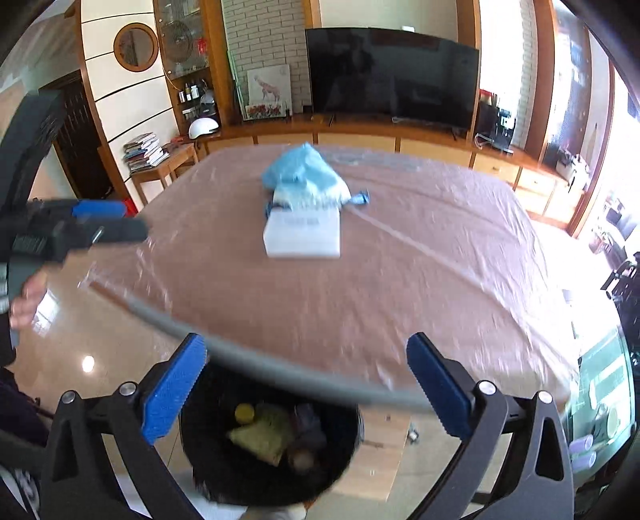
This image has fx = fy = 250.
camera proximity the surface at column 165, row 375 vs the surface at column 489, row 365: surface at column 165, row 375
the surface at column 372, row 192 behind the surface at column 279, row 229 (depth) (cm): 8.4
the surface at column 187, row 139 vs the surface at column 144, row 145 closest: surface at column 144, row 145
sensor-to-surface at column 361, row 129 distance (cm): 149.8
range the surface at column 489, row 365 to the surface at column 187, row 139 (cm): 244.1
